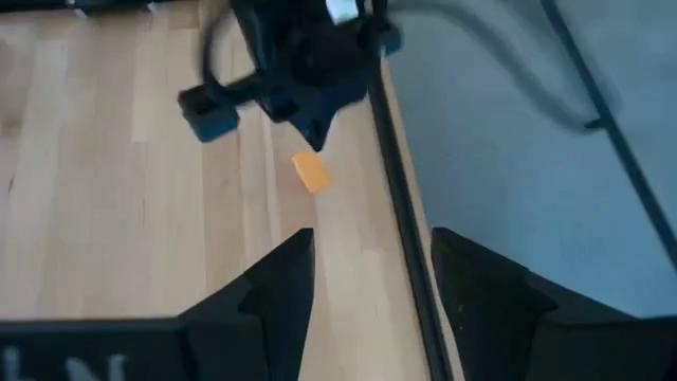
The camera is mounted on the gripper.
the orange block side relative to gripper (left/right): left
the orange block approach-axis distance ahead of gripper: 34.6 cm
